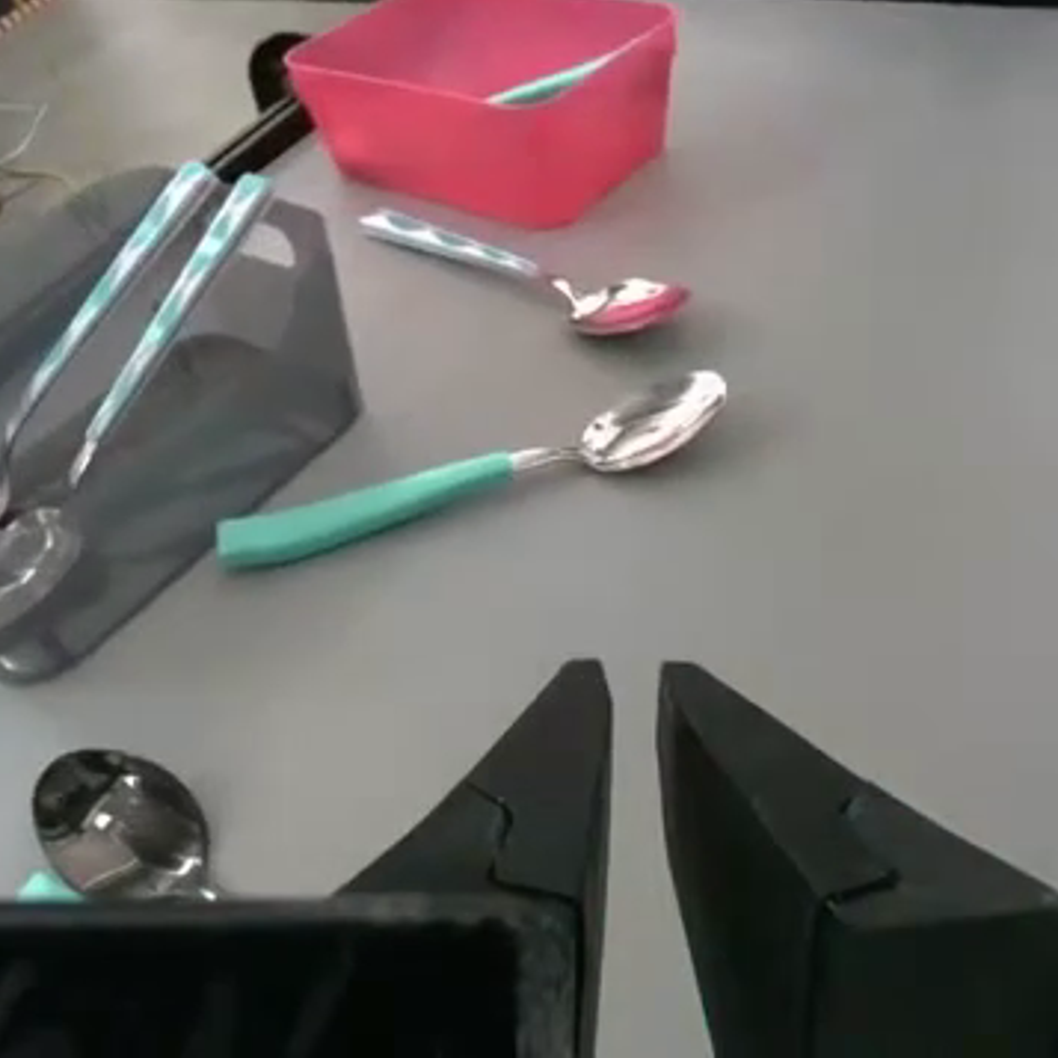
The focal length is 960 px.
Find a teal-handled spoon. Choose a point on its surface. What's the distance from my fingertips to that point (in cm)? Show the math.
Where the fingertips would meet: at (634, 701), depth ~ 11.0 cm
Teal-handled spoon: at (659, 419), depth ~ 35.2 cm
Ahead = object depth - fingertip depth = 35.2 - 11.0 = 24.2 cm
Right of the fingertips ~ 3.2 cm
Down from the fingertips ~ -6.1 cm
Total distance = sqrt(ahead**2 + right**2 + down**2) = sqrt(24.2**2 + 3.2**2 + (-6.1)**2) = 25.2 cm
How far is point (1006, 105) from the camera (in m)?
0.489
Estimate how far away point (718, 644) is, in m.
0.299
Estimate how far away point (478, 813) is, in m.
0.069
